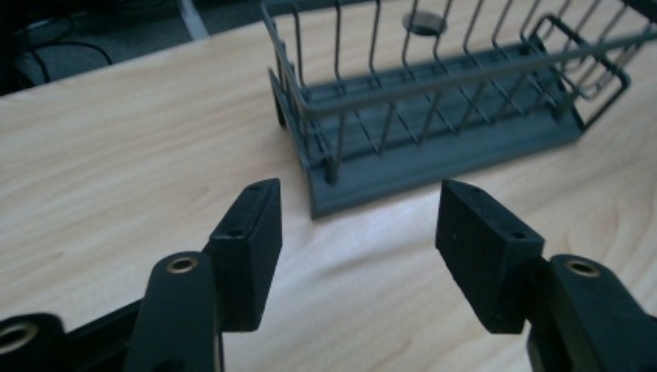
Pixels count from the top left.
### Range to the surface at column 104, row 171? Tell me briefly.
The camera sees the surface at column 104, row 171 at a depth of 9.9 inches.

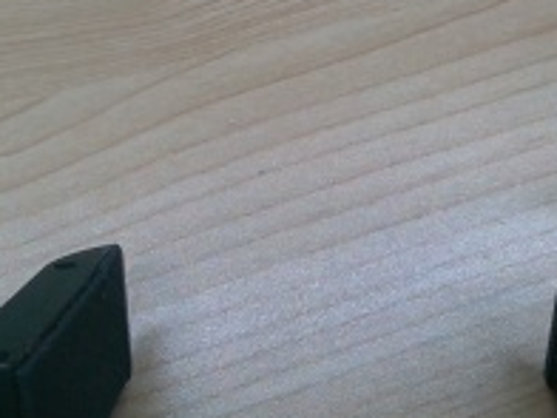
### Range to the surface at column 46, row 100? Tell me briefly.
The camera sees the surface at column 46, row 100 at a depth of 5.5 inches.

